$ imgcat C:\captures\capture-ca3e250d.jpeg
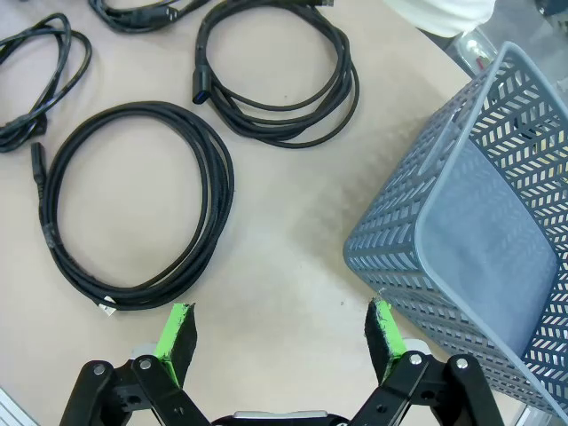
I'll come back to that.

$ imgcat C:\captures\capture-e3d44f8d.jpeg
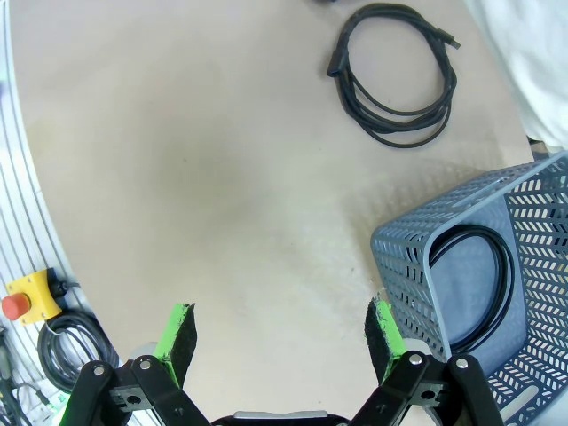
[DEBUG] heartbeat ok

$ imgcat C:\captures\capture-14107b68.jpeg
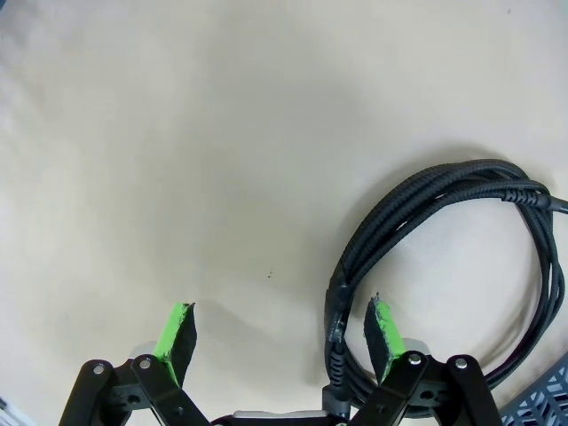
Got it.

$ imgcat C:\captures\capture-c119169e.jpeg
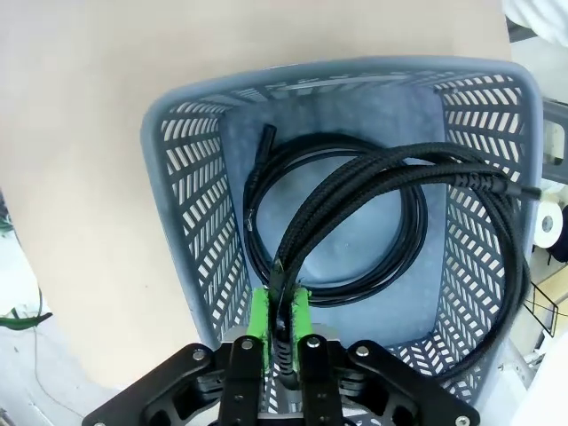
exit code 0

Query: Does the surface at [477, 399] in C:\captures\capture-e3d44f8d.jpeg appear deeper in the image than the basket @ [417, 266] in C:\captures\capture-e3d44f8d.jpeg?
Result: no
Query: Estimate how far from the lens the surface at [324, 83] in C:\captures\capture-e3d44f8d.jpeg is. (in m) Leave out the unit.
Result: 0.316
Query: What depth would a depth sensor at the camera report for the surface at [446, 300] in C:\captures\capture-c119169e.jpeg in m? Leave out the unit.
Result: 0.302
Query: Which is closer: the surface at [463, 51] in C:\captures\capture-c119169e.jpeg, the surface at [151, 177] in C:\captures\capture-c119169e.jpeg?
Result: surface at [151, 177] in C:\captures\capture-c119169e.jpeg
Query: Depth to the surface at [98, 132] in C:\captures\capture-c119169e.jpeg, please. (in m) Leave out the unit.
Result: 0.269
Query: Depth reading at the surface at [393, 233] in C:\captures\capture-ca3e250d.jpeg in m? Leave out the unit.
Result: 0.171
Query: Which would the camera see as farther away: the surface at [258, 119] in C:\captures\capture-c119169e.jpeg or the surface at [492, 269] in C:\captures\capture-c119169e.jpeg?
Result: surface at [258, 119] in C:\captures\capture-c119169e.jpeg
